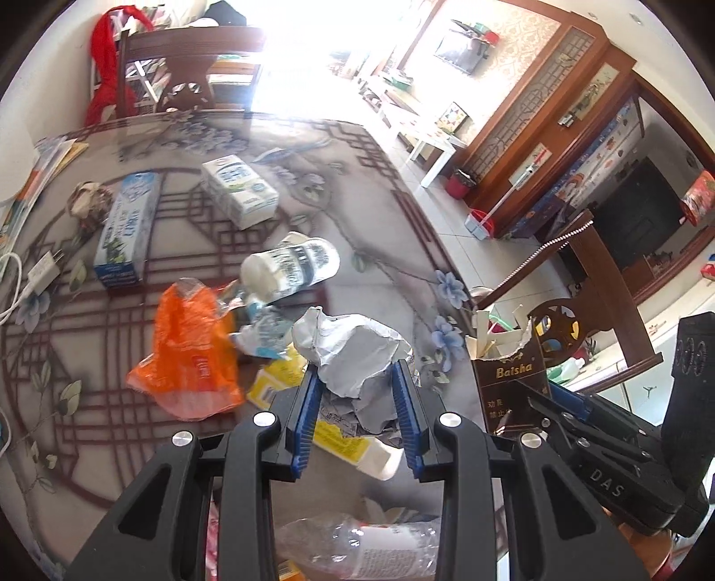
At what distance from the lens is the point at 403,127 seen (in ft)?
5.45

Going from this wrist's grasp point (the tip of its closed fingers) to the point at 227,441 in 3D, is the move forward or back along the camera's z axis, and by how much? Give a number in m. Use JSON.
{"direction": "back", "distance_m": 0.063}

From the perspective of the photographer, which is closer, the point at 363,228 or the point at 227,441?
the point at 227,441

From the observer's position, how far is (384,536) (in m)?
0.15

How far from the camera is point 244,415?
205mm

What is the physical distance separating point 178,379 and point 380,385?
0.16m

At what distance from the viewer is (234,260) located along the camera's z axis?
0.28 meters

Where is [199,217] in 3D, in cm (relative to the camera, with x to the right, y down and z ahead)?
(-19.3, -10.2, 28.4)

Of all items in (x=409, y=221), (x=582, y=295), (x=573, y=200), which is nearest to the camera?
(x=409, y=221)

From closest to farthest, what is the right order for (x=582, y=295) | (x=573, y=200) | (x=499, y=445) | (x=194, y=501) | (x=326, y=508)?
(x=194, y=501) → (x=499, y=445) → (x=326, y=508) → (x=582, y=295) → (x=573, y=200)

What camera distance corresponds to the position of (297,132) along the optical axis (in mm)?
468

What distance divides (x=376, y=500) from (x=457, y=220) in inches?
86.33

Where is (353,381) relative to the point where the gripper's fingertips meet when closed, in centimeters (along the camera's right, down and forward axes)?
(-0.2, -0.2, -2.1)

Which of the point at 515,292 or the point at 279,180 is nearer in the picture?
the point at 279,180

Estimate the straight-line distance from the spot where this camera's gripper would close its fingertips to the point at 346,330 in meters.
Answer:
0.03

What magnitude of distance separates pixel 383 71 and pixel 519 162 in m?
2.51

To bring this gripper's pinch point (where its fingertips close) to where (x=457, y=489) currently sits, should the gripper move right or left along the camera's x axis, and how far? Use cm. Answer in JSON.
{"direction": "right", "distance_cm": 2.4}

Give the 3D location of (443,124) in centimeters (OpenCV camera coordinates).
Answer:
(90.4, -188.2, 237.8)

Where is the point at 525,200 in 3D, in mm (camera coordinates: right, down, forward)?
(1391, -836, 1860)

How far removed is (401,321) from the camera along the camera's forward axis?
0.32 meters

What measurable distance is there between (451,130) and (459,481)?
10.042 ft

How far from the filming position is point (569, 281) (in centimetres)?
273.5

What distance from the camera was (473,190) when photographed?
2222 mm

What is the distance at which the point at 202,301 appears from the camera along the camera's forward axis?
184 mm

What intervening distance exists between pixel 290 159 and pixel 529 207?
227.7 cm

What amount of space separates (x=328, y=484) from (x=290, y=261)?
0.675 ft

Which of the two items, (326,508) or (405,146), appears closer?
(326,508)
